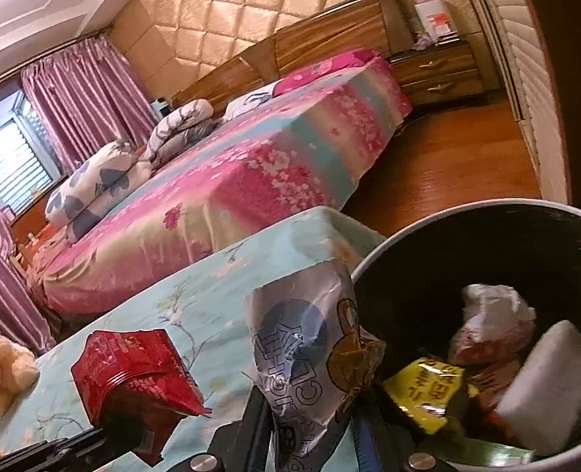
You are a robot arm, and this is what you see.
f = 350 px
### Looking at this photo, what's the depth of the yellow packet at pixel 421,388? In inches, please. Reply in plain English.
I'd estimate 7.2 in.

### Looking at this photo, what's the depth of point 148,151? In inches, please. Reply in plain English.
I'd estimate 81.9 in.

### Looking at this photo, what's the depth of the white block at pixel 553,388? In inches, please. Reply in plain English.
I'd estimate 5.9 in.

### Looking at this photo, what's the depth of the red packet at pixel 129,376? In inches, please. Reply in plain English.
I'd estimate 5.7 in.

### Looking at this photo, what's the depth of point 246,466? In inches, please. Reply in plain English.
I'd estimate 2.8 in.

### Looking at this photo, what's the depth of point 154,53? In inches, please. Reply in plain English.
I'd estimate 109.2 in.

